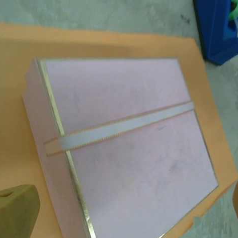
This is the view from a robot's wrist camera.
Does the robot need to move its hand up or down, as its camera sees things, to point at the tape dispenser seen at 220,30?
up
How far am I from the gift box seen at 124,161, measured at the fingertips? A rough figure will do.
5 centimeters
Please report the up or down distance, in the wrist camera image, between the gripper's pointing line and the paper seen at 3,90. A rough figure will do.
up 2 centimeters
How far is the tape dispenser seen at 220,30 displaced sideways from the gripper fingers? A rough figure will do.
right 16 centimeters
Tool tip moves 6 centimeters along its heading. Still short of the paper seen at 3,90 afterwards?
yes
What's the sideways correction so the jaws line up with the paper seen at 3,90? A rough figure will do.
left 11 centimeters
